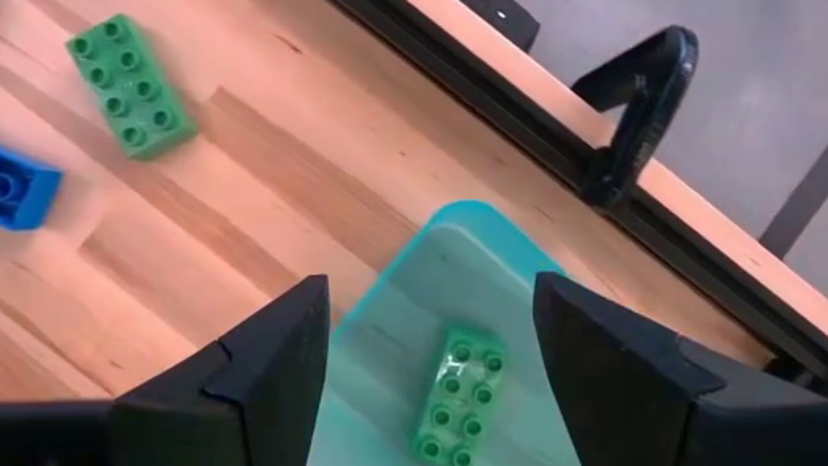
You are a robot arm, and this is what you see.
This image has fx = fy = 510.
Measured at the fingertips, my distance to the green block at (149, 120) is 7.7 inches.
